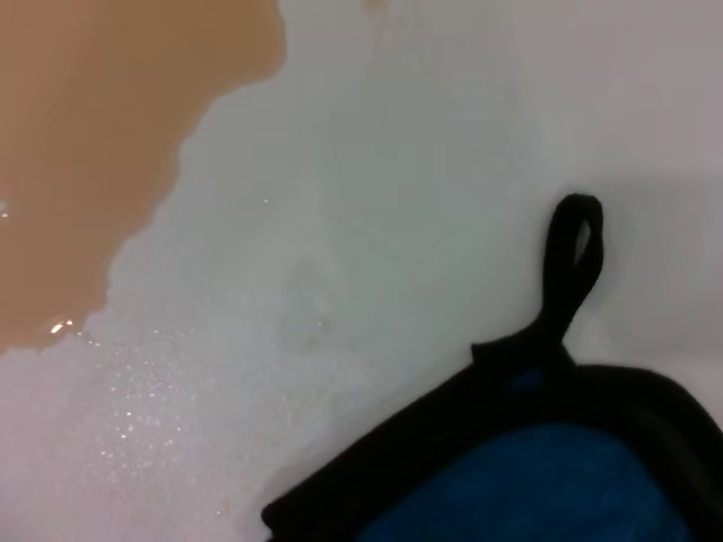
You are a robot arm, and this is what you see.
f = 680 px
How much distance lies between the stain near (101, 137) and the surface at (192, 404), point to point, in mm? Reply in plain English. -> 79 millimetres or so.
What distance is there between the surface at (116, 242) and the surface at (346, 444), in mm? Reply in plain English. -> It's about 85 millimetres.
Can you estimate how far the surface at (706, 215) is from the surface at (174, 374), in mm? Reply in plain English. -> Roughly 155 millimetres.
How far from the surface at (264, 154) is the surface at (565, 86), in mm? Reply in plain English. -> It's about 88 millimetres.
